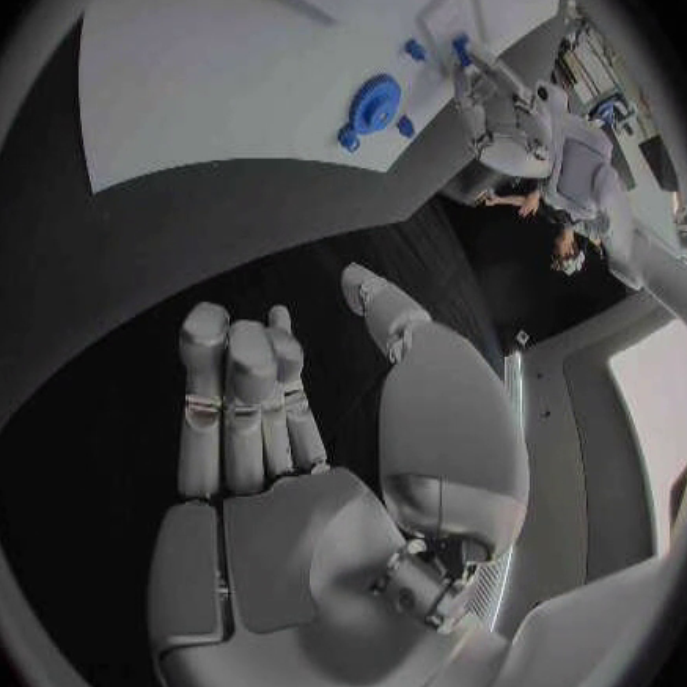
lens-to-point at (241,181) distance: 0.169 m
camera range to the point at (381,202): 0.452 m
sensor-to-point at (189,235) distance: 0.175 m
